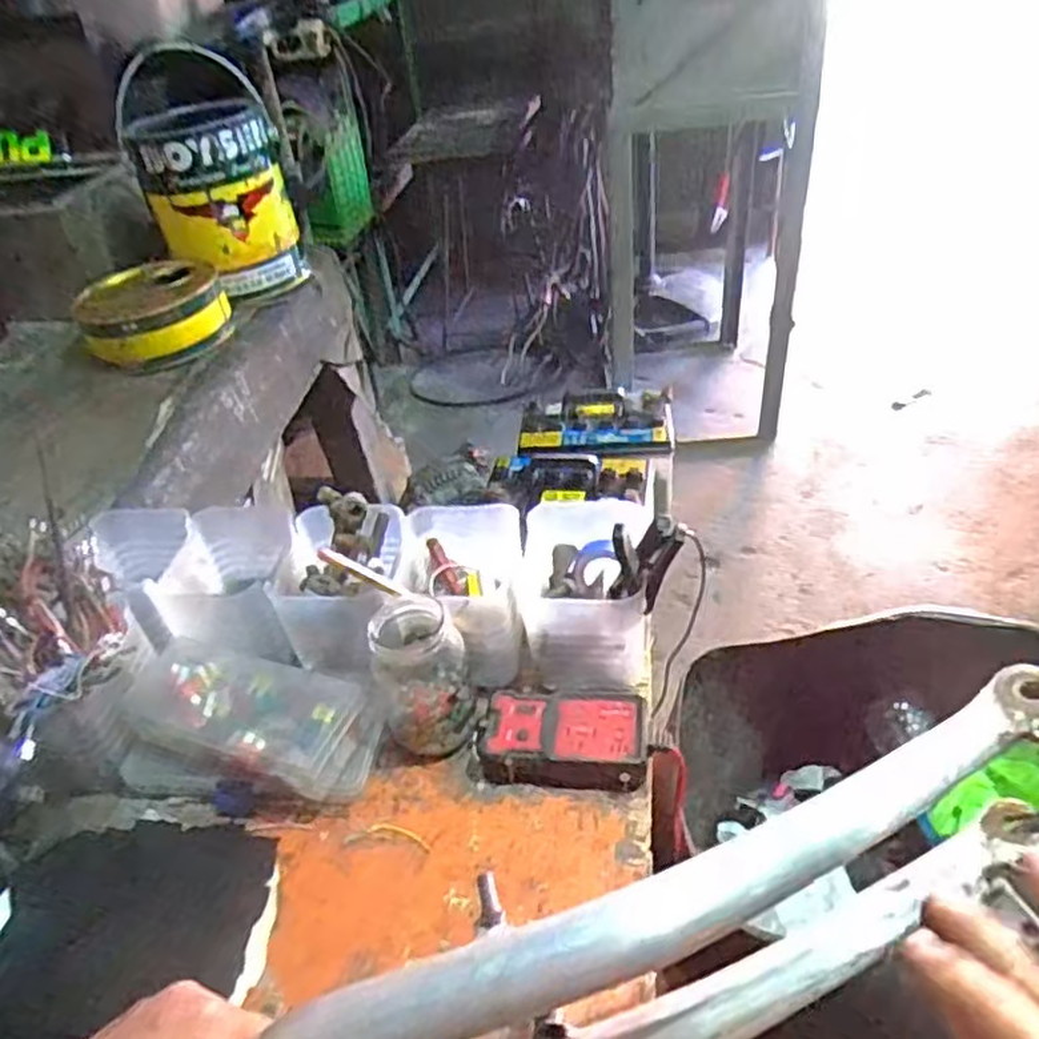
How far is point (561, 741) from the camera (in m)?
0.519
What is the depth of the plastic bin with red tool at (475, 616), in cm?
60.3
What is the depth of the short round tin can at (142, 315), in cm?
93.7
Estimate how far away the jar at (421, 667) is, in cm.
54.3
